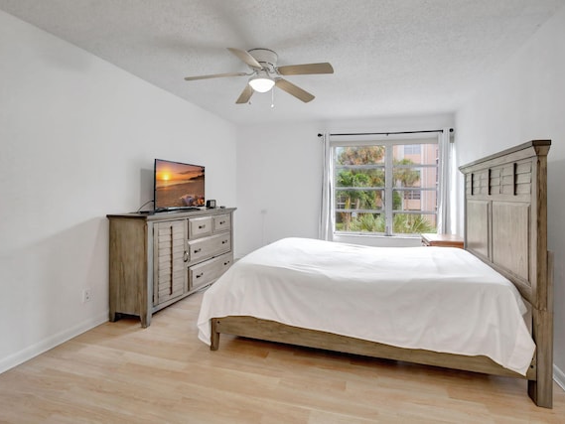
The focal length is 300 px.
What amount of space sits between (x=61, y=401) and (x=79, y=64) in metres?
2.60

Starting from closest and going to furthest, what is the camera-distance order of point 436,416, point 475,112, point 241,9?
point 436,416 < point 241,9 < point 475,112

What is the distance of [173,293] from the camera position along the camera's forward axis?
3190 mm

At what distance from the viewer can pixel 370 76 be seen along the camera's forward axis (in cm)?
312

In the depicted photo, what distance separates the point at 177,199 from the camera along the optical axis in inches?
143

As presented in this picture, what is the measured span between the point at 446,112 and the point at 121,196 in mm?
4508

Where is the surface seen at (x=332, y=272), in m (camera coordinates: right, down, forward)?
(0.37, 0.45, 2.20)

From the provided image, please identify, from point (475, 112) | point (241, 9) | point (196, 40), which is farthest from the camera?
point (475, 112)

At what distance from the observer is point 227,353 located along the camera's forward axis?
7.64 ft

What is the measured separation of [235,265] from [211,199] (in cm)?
261

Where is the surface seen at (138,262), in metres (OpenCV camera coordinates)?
(-1.35, 0.47, 2.85)

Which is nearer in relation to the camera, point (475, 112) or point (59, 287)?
point (59, 287)

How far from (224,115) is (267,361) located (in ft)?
12.6

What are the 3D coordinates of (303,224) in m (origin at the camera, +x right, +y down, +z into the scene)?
(0.37, 0.22, 5.16)

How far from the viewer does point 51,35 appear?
2.44 metres

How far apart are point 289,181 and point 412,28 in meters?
3.26

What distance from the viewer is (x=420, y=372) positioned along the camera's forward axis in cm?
204

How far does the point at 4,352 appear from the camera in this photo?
2.15 m

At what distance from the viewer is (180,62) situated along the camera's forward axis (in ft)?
9.39

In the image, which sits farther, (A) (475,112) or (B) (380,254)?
(A) (475,112)

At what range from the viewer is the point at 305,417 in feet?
5.41

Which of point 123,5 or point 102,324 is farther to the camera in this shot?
point 102,324

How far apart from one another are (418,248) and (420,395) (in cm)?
160
